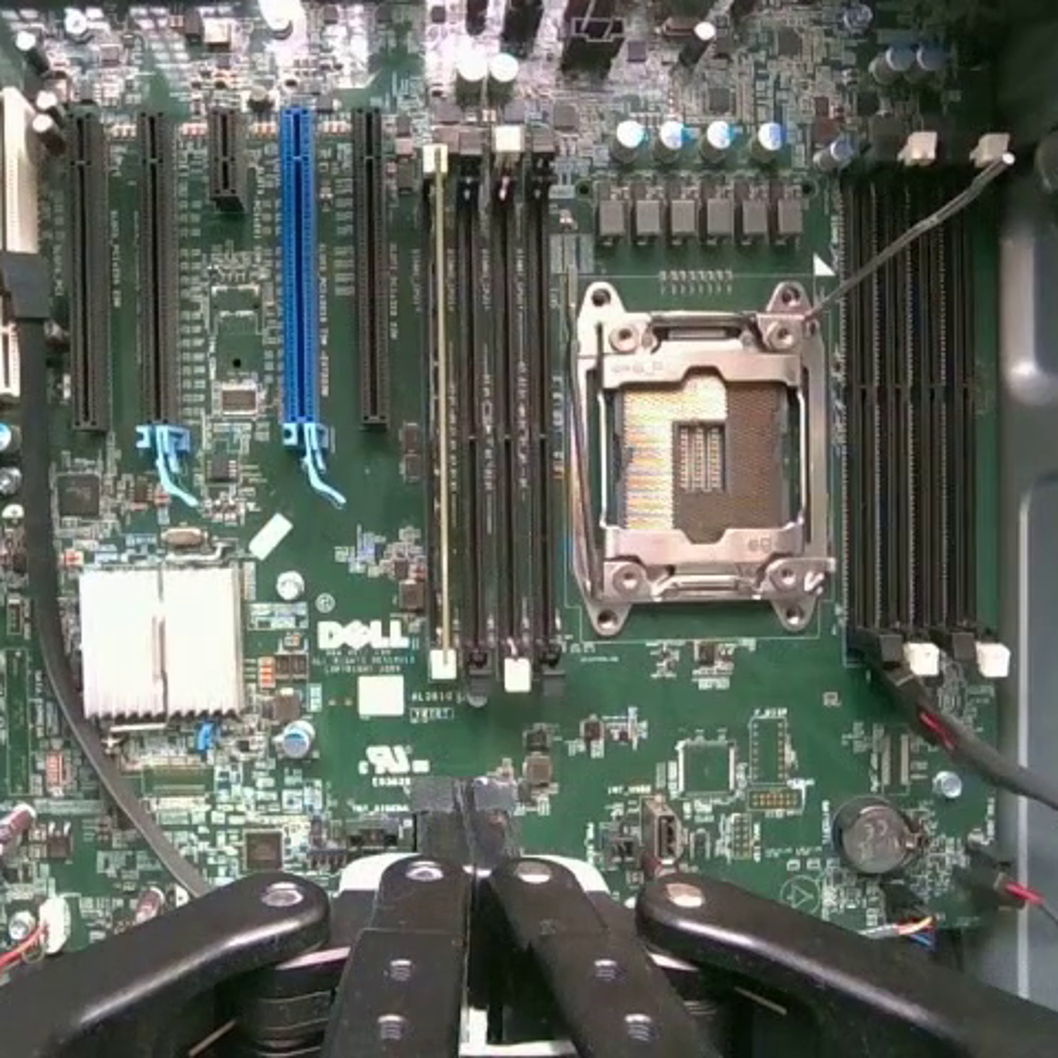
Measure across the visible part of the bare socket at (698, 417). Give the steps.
Actual size ≈ 8.5 cm
Endpoints: (696, 313), (704, 599)
Size in the image = √((704 - 696)² + (599 - 313)²) = 286 px
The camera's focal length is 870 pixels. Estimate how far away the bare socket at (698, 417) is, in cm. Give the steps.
Distance from the camera = focal length · actual size / size in the image = 870 · 8.5 / 286 = 25.9 cm
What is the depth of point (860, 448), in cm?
25.6
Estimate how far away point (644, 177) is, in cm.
25.7
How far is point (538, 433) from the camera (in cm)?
25.3
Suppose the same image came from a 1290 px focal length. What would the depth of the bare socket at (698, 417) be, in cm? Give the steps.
Distance from the camera = focal length · actual size / size in the image = 1290 · 8.5 / 286 = 38.3 cm
